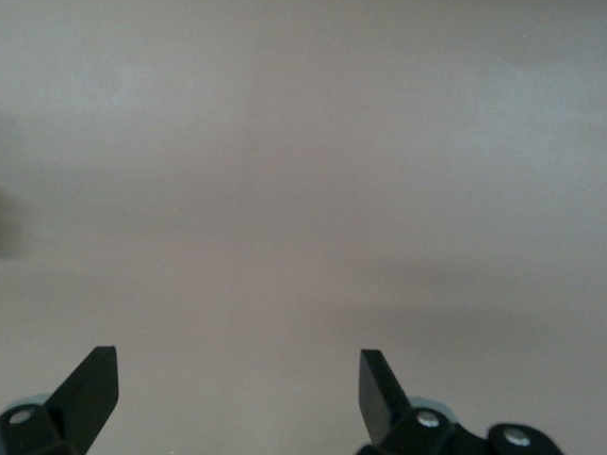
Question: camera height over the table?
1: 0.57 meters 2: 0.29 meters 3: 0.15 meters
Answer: 1

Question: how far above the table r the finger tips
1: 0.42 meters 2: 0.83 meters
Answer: 1

